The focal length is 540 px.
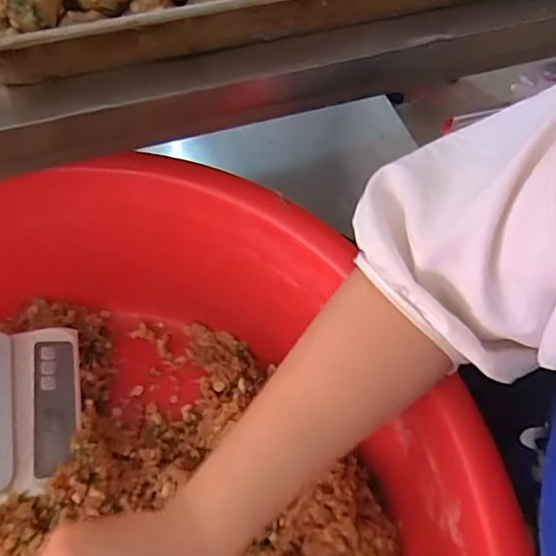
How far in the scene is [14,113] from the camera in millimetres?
363

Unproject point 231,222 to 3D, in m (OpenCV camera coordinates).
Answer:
(-0.042, -0.051, 0.482)

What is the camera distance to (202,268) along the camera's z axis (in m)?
0.541

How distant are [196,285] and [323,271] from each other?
0.168 m

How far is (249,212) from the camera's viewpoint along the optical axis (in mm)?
467

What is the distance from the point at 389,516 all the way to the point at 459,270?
0.242m

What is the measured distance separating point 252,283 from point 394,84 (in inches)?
8.81

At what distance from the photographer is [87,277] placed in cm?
57.2

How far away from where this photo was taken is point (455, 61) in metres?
0.422

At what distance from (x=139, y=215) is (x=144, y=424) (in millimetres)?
207

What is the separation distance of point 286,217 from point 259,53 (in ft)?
0.451

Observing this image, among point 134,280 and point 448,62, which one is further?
point 134,280

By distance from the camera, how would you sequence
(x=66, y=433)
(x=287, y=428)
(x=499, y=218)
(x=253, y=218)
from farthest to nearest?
(x=66, y=433) → (x=253, y=218) → (x=287, y=428) → (x=499, y=218)

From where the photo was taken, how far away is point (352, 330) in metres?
0.363

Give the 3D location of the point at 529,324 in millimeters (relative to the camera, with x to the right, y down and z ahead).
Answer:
(135, 23, 301)

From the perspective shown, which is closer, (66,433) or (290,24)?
(290,24)

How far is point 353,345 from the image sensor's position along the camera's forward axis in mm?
361

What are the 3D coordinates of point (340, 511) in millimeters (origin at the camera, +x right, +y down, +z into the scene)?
(44, 162, 416)

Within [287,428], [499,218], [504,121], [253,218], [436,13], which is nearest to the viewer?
[499,218]

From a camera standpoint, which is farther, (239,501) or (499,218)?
(239,501)

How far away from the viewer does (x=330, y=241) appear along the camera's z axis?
0.452 metres

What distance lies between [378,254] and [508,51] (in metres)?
0.235

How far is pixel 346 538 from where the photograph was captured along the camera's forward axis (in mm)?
408
